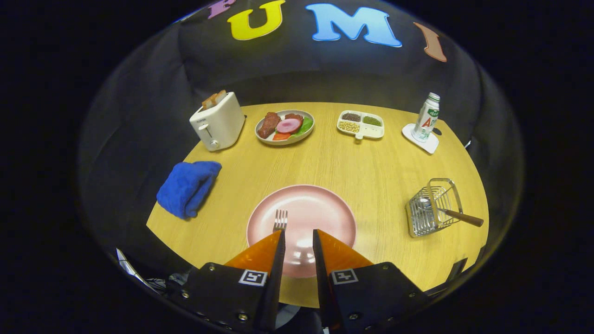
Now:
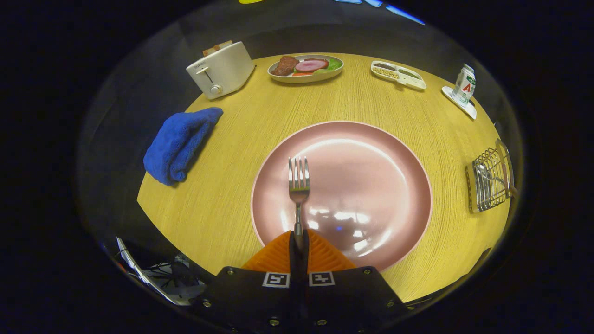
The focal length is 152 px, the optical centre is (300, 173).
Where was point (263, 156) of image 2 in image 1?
[253, 205]
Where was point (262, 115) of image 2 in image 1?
[251, 174]
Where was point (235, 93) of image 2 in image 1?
[230, 148]
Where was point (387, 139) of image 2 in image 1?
[330, 195]
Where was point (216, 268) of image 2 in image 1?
hidden
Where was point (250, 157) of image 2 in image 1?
[244, 205]
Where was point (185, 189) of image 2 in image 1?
[196, 223]
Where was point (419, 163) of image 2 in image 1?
[350, 209]
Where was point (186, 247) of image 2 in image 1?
[197, 262]
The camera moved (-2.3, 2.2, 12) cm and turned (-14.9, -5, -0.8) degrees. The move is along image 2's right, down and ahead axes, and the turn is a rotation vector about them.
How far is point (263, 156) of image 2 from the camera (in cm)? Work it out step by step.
In image 1: (253, 205)
Lens distortion: too large to triangulate
Estimated depth ≈ 20.9 cm
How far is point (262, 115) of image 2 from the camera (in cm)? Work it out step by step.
In image 1: (251, 174)
Lens distortion: too large to triangulate
Estimated depth ≈ 25.0 cm
